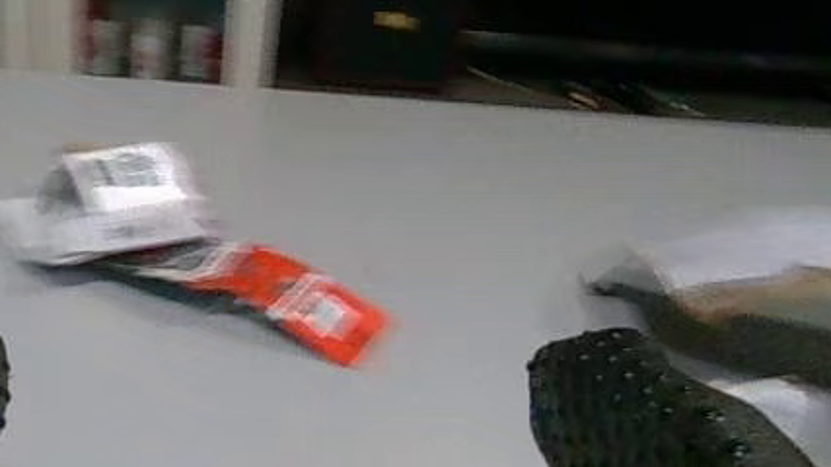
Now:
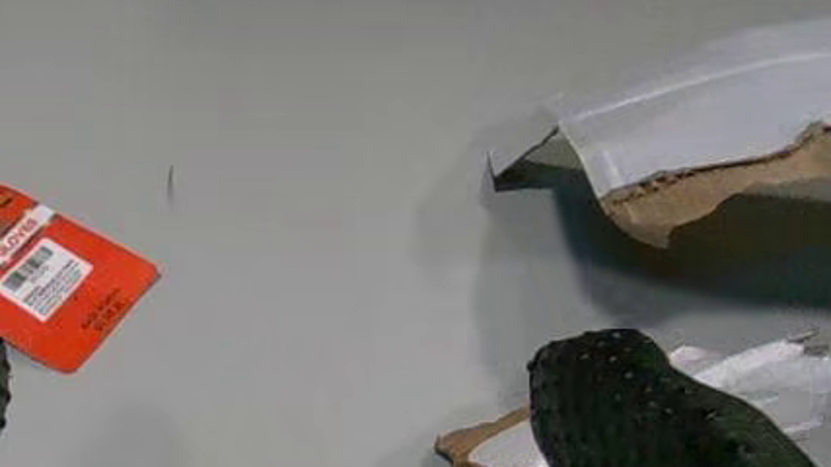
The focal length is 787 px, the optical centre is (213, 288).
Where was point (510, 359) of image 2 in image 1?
hidden
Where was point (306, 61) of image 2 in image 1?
[442, 195]
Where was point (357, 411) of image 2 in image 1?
hidden
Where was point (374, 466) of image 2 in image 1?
hidden
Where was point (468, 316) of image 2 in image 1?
hidden
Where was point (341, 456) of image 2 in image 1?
hidden
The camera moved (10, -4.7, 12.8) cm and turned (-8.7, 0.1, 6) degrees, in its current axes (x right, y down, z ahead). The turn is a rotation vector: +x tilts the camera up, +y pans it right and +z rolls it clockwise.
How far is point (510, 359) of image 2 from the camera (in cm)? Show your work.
In image 1: hidden, so can't triangulate
Depth ≈ 22.2 cm
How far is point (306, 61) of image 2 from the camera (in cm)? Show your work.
In image 1: (442, 195)
Lens distortion: small
Without the rotation = (442, 195) rotated by (8.7, -0.1, -6) degrees = (430, 46)
Parallax in x = 430 - 306 = 124 px
Pixels from centre = 430 - 213 = 217 px
Depth = (focal length × move right - pixels from centre × move ahead) / parallax = (787 × 10 - 217 × 12.8) / 124 = (7870 - 2777.6) / 124 = 5092.4 / 124 = 41.1 cm
